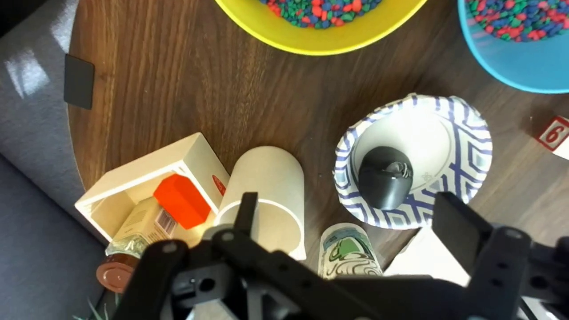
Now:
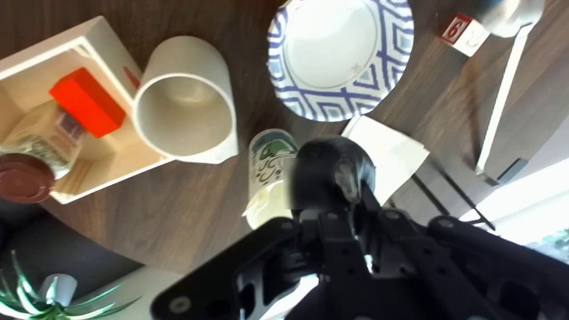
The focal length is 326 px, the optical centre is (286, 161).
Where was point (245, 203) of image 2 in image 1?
hidden
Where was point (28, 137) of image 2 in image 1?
[132, 236]
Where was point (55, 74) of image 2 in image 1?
[160, 176]
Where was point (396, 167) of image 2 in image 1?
hidden
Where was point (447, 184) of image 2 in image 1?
hidden
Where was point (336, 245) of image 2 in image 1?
on the gripper
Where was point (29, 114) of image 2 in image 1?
[137, 206]
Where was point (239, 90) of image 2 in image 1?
[314, 189]
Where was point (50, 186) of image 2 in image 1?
hidden
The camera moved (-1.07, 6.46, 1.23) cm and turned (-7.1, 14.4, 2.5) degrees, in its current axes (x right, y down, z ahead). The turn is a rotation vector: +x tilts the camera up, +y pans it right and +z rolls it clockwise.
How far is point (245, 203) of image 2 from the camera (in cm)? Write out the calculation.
Same point in image 1: hidden, so can't triangulate
Depth ≈ 47.5 cm
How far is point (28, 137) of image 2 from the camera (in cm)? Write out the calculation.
Same point in image 1: (132, 236)
Lens distortion: small
Corrected for the turn = (132, 236) rotated by (7.1, -14.4, -2.5) degrees = (25, 213)
Disparity in y = 213 − 137 = 76 px
Pixels from centre = 213 − 161 = 52 px
Depth = (focal length × move down − pixels from centre × move ahead) / disparity = (326 × 6.46 − 52 × 1.23) / 76 = (2105.96 − 63.96) / 76 = 2042 / 76 = 26.9 cm
